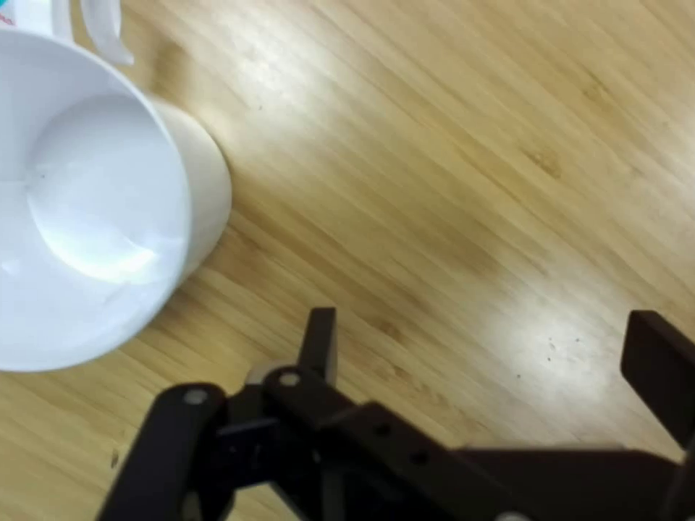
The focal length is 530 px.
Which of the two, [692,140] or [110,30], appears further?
[692,140]

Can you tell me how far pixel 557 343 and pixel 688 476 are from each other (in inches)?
5.70

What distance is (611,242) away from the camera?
8.20 inches

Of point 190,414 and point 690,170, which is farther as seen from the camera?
point 690,170

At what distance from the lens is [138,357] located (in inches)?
8.21

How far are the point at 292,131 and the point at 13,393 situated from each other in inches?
5.68

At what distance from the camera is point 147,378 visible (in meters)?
0.210

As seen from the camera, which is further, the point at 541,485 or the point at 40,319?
the point at 40,319

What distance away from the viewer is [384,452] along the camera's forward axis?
0.085m

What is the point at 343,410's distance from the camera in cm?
10.1

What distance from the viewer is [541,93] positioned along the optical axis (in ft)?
0.644

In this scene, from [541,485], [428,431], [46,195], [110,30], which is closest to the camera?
[541,485]

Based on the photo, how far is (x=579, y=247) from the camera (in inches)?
8.19

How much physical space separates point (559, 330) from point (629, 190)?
63 millimetres

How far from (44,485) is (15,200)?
0.116m

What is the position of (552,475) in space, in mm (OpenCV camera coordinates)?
(35, 36, 88)

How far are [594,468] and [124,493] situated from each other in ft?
0.253

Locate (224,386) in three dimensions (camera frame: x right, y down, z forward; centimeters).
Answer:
(-4.8, 4.9, 21.2)

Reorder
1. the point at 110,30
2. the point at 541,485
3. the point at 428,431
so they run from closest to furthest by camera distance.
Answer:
the point at 541,485 < the point at 110,30 < the point at 428,431

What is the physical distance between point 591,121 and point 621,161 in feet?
0.068

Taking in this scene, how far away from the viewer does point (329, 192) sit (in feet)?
0.656

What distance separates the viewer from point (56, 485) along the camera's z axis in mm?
218

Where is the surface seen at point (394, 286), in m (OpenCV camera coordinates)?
(0.019, 0.010, 0.208)
